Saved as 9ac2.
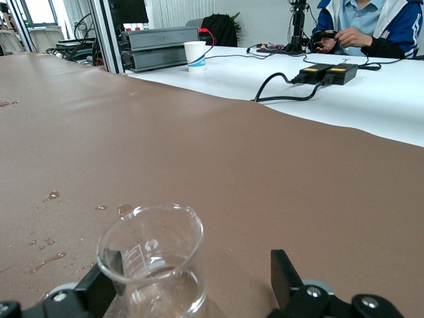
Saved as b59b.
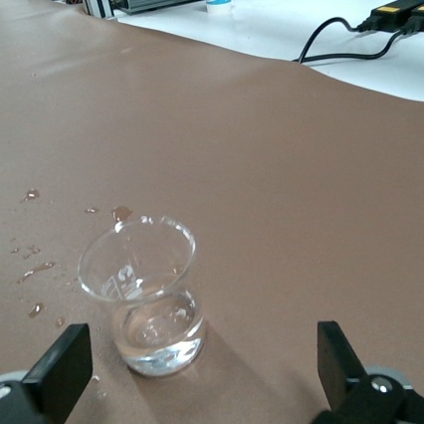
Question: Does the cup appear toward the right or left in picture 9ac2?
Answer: left

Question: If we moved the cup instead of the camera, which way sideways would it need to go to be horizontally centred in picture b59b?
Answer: right

